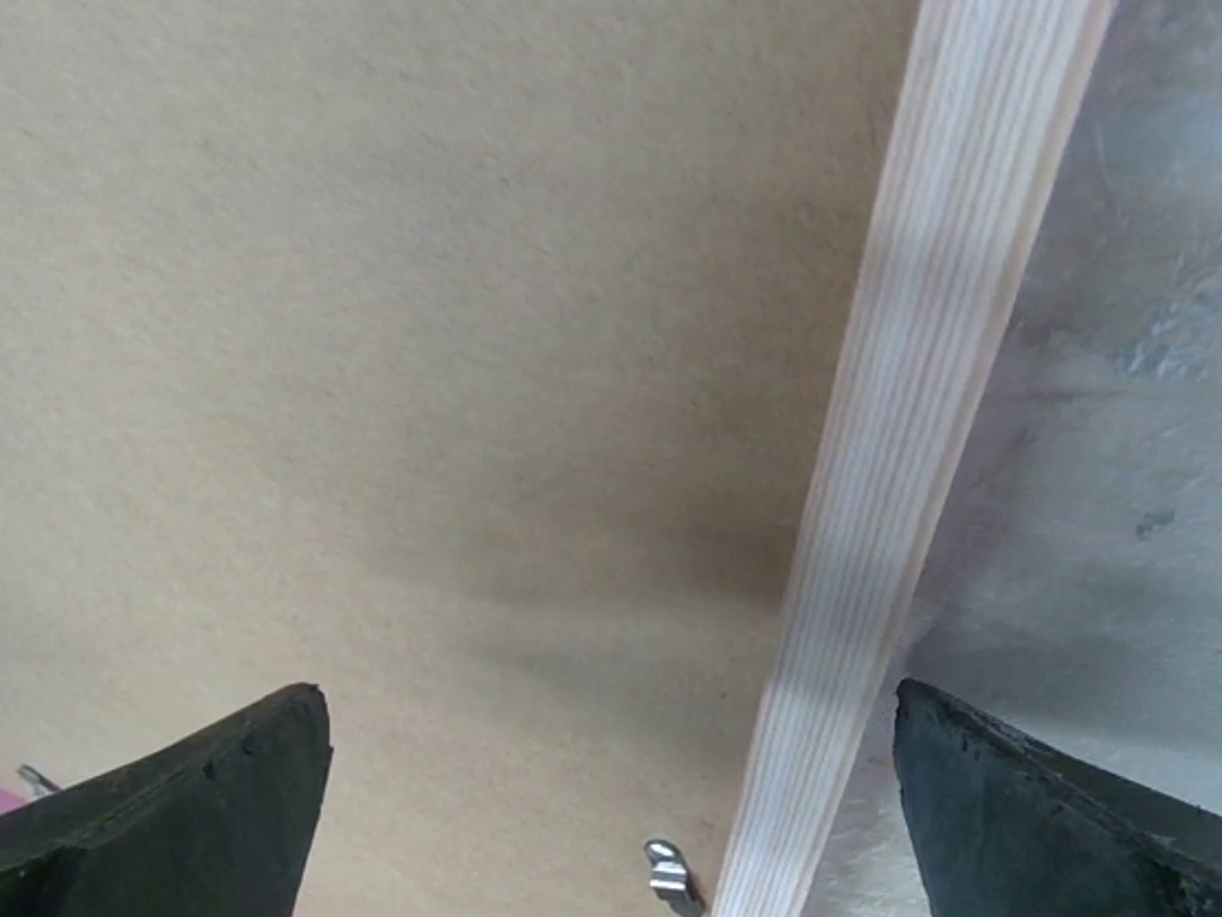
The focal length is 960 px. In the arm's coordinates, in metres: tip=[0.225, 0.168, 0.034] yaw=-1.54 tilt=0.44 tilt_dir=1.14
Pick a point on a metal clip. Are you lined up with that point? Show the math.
Metal clip: at (669, 880)
Going straight down, the gripper lands at: (654, 630)
Error right in the picture: about 0.005 m
Error up in the picture: about -0.067 m
Picture right, in the arm's axes = (cos(yaw), sin(yaw)) = (cos(-1.54), sin(-1.54)) = (0.031, -1.000)
Picture up, in the arm's axes = (-sin(yaw), cos(yaw)) = (1.000, 0.031)
Move = error right * picture right + error up * picture up = 0.005 * (0.031, -1.000) + (-0.067) * (1.000, 0.031) = (-0.067, -0.007) m
Goal = tip + move = (0.225, 0.168) + (-0.067, -0.007) = (0.158, 0.161) m
Distance to move = sqrt((-0.067)^2 + (-0.007)^2) = 0.067 m
Lined up (within 0.02 m)? 0.067 >= 0.02, so no
